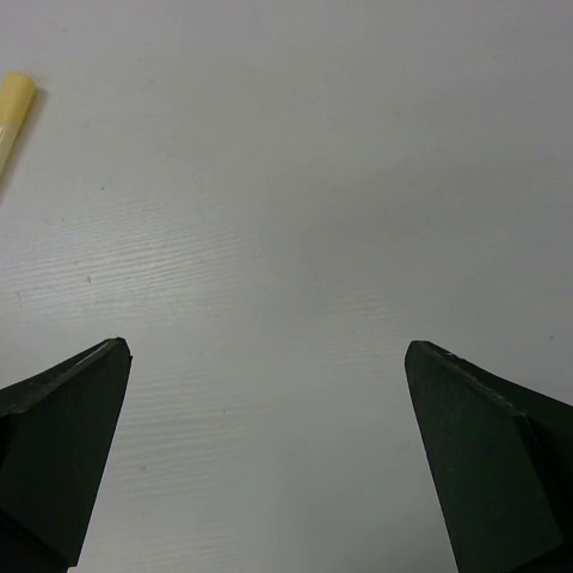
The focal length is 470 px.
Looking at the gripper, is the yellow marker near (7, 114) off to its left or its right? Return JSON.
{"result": "left"}
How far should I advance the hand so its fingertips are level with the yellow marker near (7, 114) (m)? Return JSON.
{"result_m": 0.234}
